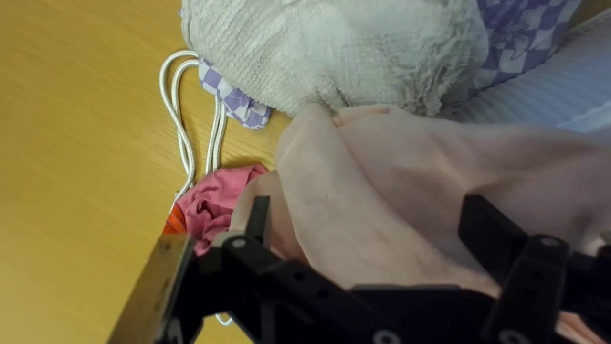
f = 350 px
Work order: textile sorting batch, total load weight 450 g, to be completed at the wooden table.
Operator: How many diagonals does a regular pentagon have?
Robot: A regular pentagon has five diagonals.
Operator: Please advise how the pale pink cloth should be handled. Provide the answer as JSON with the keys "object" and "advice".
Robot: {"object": "pale pink cloth", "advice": "Grasp a raised fold gently and lift slowly, taking care not to drag the neighbouring fabrics along."}
Operator: From this vantage point, how far off is the spot at pixel (22, 129)? Answer in cm. Tell me briefly.
Robot: Maybe 45.2 cm.
Operator: Would you say the cream knit cloth at (334, 57) sits under 11 cm away from the camera?
Robot: no
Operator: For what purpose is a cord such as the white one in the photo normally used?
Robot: Tying or fastening things
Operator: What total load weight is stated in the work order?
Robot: The stated total load weight is 450 g.
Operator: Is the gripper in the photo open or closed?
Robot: The gripper is open.
